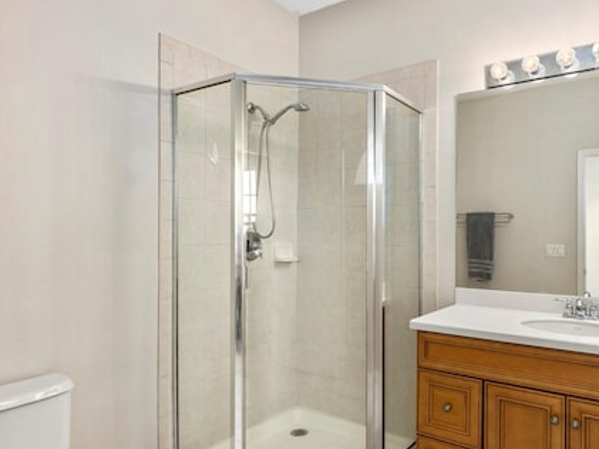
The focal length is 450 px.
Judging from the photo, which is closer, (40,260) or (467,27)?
(40,260)

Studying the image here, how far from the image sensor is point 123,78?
2.17m

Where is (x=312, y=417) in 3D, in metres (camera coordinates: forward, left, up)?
(2.47, -0.08, -1.08)

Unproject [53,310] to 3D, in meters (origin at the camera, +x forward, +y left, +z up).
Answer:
(1.92, 0.97, -0.35)

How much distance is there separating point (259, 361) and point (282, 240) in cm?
63

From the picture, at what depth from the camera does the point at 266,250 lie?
2345 mm

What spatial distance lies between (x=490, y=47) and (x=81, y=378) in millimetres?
2501

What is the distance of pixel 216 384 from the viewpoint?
2254 millimetres

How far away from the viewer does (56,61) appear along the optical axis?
6.39ft

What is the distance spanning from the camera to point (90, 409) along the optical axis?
2.03 m

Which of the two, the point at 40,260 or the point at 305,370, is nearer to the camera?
the point at 40,260

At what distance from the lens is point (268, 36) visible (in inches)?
114

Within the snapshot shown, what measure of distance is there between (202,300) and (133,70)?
1139mm

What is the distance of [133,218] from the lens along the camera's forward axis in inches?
86.3

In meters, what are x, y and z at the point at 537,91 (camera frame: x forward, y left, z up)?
(2.10, -1.18, 0.66)

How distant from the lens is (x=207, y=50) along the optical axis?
2.55 m

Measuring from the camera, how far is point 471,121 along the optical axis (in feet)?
7.60

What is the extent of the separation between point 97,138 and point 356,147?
119 cm

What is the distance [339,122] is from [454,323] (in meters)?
1.18

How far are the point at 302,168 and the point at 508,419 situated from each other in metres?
1.56
